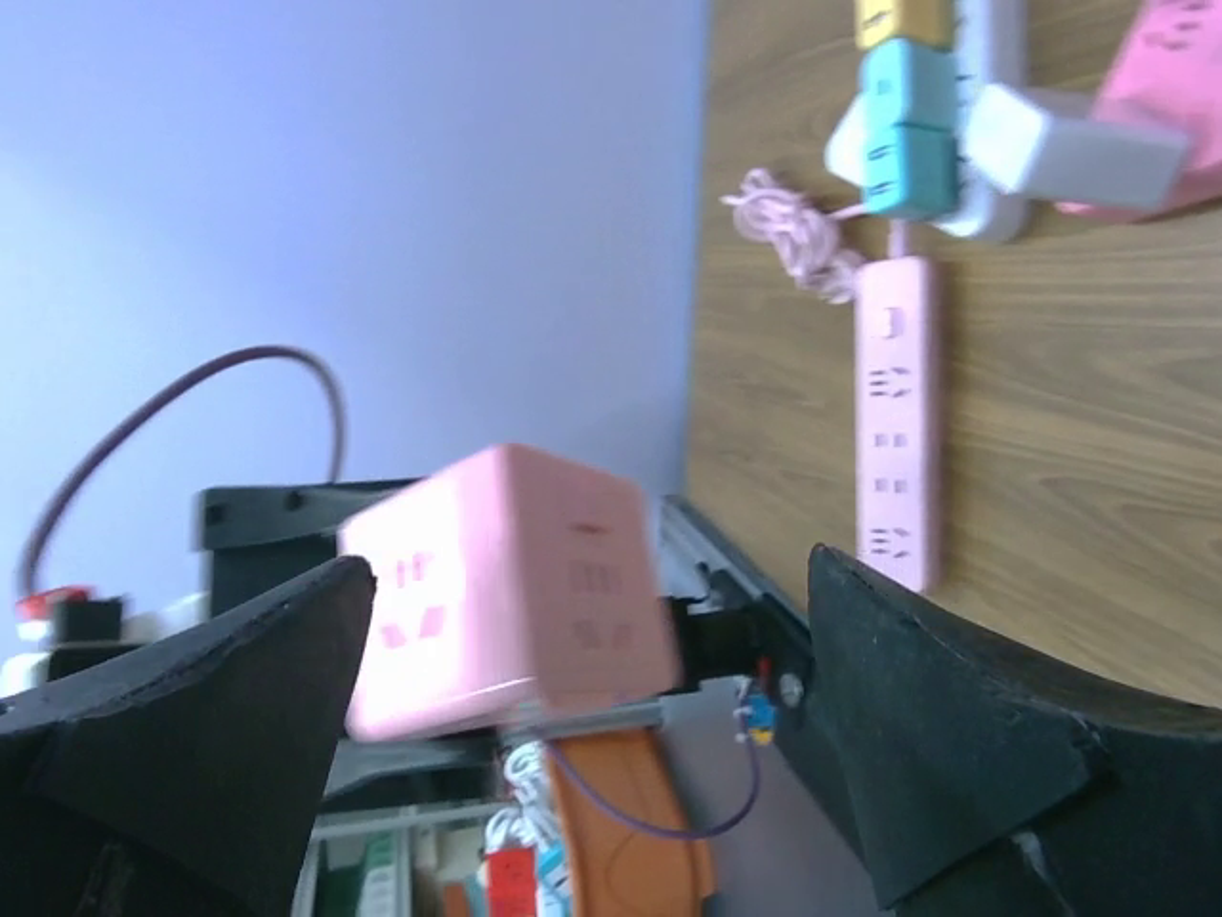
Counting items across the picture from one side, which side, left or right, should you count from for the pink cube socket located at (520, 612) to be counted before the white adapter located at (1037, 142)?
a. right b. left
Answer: b
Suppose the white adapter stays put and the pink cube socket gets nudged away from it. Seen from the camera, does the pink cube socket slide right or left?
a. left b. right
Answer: a
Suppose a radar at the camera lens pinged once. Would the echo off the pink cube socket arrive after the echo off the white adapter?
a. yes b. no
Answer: b
